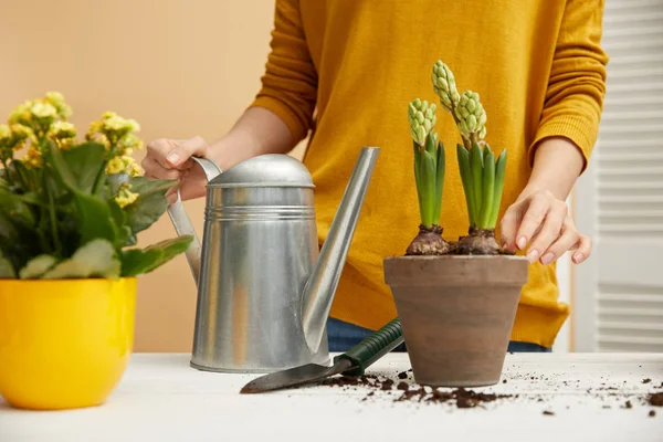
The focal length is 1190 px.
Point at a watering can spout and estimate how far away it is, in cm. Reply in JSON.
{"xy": [335, 253], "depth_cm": 131.4}
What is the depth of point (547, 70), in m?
1.739
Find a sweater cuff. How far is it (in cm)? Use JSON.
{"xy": [568, 132], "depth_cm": 161.8}
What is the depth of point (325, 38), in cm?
185.4
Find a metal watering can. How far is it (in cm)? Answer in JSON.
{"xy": [267, 264], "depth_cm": 134.3}
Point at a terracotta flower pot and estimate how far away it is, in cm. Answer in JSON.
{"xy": [456, 314], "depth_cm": 120.6}
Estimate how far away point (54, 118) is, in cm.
109.5
